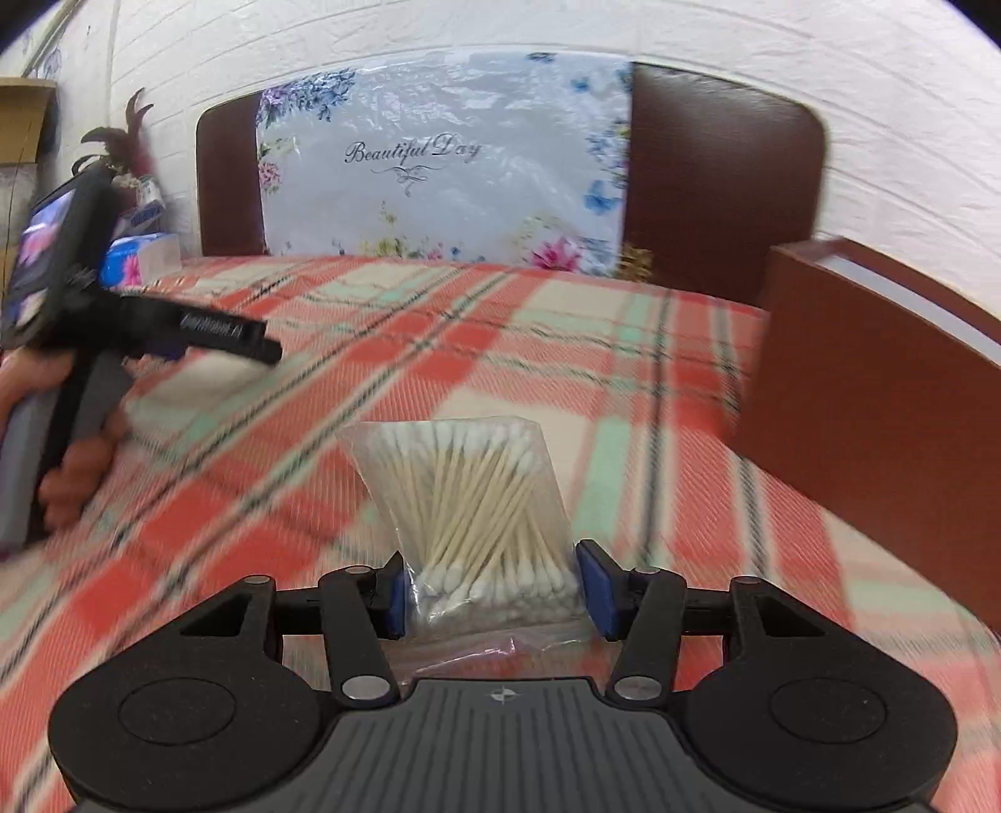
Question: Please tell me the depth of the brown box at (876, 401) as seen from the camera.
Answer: Looks like 14.3 centimetres.

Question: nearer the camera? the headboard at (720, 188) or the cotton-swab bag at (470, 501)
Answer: Going with the cotton-swab bag.

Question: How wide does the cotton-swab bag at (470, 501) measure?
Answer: roughly 5.0 centimetres

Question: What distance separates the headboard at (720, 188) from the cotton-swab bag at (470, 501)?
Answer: ~41.7 centimetres

